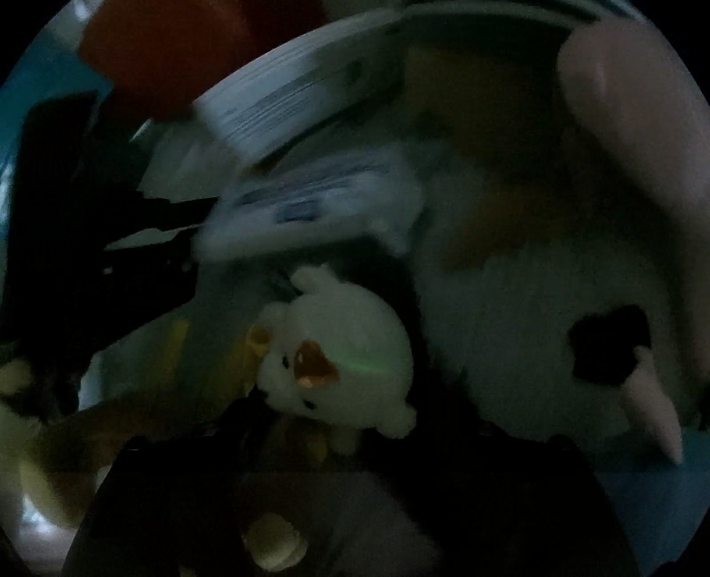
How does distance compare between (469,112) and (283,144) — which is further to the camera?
(283,144)

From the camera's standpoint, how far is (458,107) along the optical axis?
0.10m

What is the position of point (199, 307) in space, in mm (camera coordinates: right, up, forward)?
(-90, -5, 147)

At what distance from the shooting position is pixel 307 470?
10.6cm

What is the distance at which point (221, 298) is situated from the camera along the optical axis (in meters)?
0.14

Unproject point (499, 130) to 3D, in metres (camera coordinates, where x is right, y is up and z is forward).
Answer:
(0.068, 0.076, 0.093)

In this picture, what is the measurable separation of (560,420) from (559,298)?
44 mm

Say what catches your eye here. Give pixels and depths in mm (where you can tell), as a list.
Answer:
- white packet (310,204)
- large white plush (554,346): 75 mm
- book (292,97): 130 mm

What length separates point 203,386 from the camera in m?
0.14

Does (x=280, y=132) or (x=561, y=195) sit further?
(x=280, y=132)

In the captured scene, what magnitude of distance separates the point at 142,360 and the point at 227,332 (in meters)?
0.11

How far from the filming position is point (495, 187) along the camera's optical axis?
9.2 cm

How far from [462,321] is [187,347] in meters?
0.15

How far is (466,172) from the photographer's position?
98 millimetres

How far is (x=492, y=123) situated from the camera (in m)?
0.09

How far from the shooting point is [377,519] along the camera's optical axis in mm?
91

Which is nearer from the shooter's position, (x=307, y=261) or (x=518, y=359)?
(x=518, y=359)

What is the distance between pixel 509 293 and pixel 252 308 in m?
0.11
